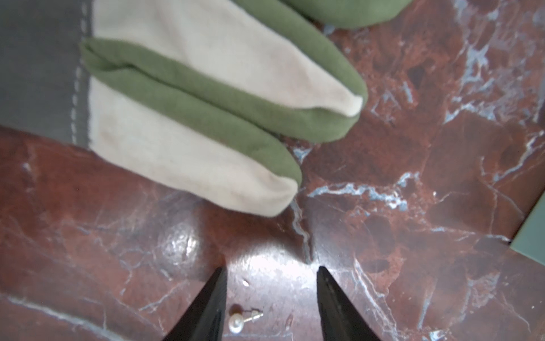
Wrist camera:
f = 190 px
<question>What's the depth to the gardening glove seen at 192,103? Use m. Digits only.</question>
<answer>0.066</answer>
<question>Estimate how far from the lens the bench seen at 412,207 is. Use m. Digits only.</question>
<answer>0.102</answer>
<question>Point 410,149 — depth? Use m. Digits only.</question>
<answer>0.094</answer>
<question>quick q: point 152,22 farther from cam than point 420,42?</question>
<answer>No.</answer>
